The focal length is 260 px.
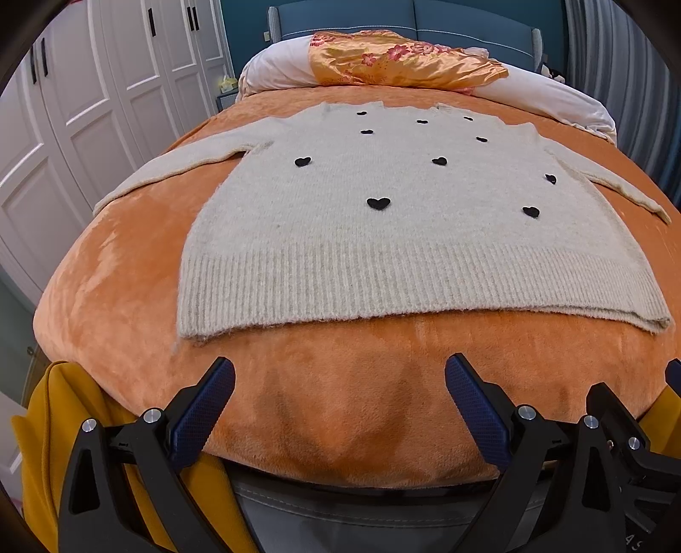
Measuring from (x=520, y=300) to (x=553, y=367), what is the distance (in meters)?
0.053

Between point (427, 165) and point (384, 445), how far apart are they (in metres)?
0.273

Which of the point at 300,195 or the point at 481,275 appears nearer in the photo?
the point at 481,275

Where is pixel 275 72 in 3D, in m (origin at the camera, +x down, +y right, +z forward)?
(-0.853, -0.265, 0.772)

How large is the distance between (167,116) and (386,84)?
116.9cm

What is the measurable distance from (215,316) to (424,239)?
0.153 m

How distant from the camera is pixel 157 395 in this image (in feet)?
0.440

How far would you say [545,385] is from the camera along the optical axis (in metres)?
0.120

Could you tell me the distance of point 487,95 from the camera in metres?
0.647

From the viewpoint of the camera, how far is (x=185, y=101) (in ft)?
3.552

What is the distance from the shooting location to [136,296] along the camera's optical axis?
18.5 cm

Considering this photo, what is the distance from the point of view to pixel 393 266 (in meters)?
0.169

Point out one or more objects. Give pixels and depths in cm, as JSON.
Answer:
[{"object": "orange blanket", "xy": [340, 383], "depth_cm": 13.9}, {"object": "cream sweater", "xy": [383, 238], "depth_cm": 18.6}]

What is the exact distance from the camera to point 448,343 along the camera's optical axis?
0.482ft

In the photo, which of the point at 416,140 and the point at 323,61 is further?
the point at 323,61

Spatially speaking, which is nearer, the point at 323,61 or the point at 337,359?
the point at 337,359

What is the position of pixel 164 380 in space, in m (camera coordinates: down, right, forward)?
(0.064, -0.120, 0.141)

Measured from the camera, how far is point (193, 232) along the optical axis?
0.201 m
